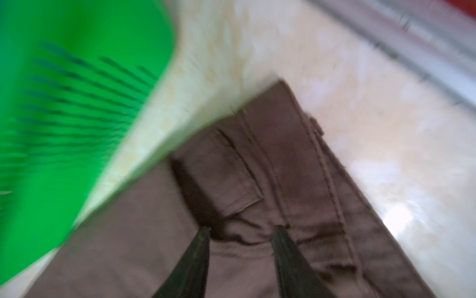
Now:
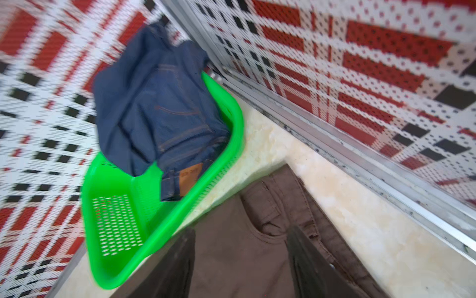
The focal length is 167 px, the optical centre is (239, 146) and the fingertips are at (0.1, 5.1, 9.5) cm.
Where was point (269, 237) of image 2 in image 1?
[239, 247]
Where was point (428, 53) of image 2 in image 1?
out of view
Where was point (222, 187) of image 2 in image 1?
[142, 141]
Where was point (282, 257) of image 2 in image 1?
[266, 281]
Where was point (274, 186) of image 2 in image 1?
[247, 140]
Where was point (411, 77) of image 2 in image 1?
out of view
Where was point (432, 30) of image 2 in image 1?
out of view
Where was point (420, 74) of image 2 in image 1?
out of view
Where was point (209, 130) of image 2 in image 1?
out of view
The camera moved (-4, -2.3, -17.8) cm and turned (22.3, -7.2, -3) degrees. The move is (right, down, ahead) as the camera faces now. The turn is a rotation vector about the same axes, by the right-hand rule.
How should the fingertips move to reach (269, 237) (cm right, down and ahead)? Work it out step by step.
Same point in image 1: (239, 247)
Lens distortion: small
With the camera's turn undone = (239, 247) rotated by (-22.3, 7.2, 3) degrees = (255, 373)
Disparity in y = 373 - 237 = 136 px
Pixels from centre = 373 - 146 = 227 px
Depth = (focal length * move down - pixels from centre * move ahead) / disparity = (167 * (-2.3) - 227 * (-17.8)) / 136 = (-384.1 - (-4040.6)) / 136 = 3656.5 / 136 = 26.9 cm
Right of the camera ≈ 4.9 cm
Down from the camera ≈ 13.7 cm
From the fingertips = (right, down, depth) - fingertips = (4.9, 13.7, 26.9) - (0.1, 5.1, 9.5) = (4.8, 8.6, 17.4) cm
Would the fingertips close on that exact spot? no
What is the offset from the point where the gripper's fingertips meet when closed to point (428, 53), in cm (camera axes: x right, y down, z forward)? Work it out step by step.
Same point in image 1: out of view, so can't triangulate
Depth ≈ 12.1 cm
Right of the camera ≈ 13.8 cm
Down from the camera ≈ -6.3 cm
From the fingertips = (right, down, depth) - fingertips = (13.8, -6.3, 12.1) - (0.1, 5.1, 9.5) = (13.7, -11.4, 2.6) cm
Would the fingertips close on that exact spot? no
